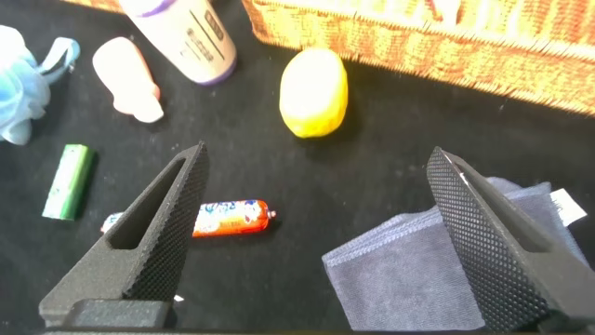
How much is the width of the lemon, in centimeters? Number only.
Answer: 6
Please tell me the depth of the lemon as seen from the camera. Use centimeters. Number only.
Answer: 25
